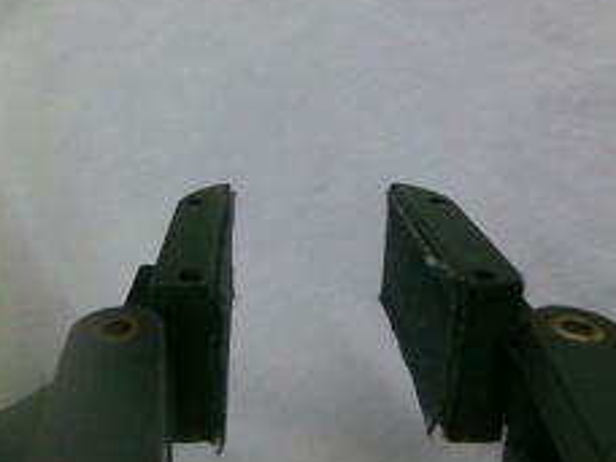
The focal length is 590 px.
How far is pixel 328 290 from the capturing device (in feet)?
0.580

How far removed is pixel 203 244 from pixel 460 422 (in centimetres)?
4.1

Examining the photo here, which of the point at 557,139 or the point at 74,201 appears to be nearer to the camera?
the point at 557,139

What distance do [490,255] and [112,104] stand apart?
20.3 cm

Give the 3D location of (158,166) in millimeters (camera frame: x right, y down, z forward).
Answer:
(-57, -25, 218)

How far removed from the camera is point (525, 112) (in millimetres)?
195

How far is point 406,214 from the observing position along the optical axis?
95 millimetres

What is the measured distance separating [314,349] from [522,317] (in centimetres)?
10.0

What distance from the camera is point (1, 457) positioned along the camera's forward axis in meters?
0.055

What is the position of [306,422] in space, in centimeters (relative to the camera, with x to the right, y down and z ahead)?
(-0.1, 5.0, 15.8)

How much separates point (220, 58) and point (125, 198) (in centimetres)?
7.5

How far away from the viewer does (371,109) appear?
21.0 centimetres

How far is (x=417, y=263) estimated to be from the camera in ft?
0.284

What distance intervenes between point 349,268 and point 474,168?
0.167ft

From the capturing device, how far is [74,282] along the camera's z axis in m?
0.198

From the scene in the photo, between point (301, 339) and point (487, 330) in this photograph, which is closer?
point (487, 330)

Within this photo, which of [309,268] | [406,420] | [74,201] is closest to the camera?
[406,420]

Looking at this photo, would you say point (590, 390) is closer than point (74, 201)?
Yes

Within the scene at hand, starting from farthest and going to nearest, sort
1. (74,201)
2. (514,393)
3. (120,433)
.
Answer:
(74,201) > (514,393) > (120,433)

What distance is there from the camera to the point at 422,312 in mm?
85

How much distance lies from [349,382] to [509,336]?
92 millimetres

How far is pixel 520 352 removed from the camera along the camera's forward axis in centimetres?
7.2

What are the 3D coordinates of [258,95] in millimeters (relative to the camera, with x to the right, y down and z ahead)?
(-20, -53, 226)
